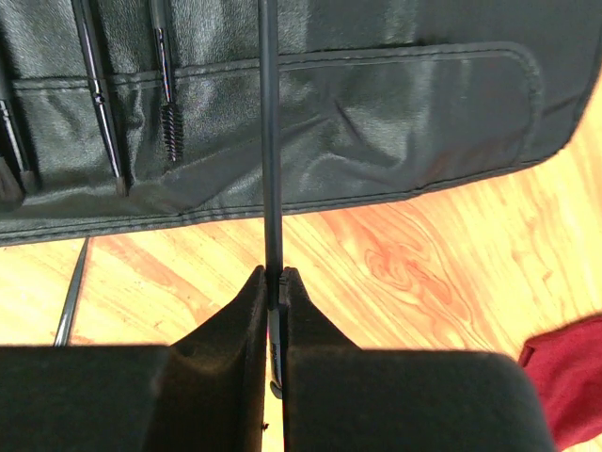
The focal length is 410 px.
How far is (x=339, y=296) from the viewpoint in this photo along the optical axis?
0.841ft

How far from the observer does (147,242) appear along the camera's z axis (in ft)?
0.69

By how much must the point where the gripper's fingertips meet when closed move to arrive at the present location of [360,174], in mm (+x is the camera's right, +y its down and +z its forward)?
(40, -46, 64)

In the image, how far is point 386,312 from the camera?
0.27 m

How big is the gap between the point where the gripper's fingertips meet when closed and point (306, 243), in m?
0.09

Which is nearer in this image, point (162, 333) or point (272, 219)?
point (272, 219)

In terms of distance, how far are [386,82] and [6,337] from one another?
241 mm

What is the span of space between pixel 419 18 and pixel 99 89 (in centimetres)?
14.7

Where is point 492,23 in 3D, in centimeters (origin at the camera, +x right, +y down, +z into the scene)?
(9.4, -9.9, 19.8)

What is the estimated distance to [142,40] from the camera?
166mm

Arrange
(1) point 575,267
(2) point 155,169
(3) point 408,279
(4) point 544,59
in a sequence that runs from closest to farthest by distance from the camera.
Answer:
(2) point 155,169, (4) point 544,59, (3) point 408,279, (1) point 575,267

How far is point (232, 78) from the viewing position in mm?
181

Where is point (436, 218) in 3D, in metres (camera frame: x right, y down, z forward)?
(0.083, -0.004, 0.248)

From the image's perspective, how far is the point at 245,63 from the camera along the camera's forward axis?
0.18 metres

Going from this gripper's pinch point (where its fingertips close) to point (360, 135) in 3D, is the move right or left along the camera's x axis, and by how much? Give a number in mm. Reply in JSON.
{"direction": "right", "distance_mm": 38}

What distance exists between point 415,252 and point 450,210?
0.03 metres

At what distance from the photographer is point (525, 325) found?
0.31 meters

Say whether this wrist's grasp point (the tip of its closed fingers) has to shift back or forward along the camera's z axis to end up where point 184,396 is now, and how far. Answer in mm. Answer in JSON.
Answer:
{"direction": "back", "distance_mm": 111}

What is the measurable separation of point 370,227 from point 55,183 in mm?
164

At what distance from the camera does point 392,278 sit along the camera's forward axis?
0.26m

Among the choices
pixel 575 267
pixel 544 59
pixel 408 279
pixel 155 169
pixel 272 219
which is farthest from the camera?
pixel 575 267

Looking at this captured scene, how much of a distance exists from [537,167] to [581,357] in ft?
0.60

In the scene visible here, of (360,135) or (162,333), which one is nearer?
(360,135)

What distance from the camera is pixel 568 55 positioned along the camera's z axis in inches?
8.49

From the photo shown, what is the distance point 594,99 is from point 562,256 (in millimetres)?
109

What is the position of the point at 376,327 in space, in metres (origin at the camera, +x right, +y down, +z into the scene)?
(0.051, 0.069, 0.276)

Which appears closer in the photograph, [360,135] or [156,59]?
[156,59]
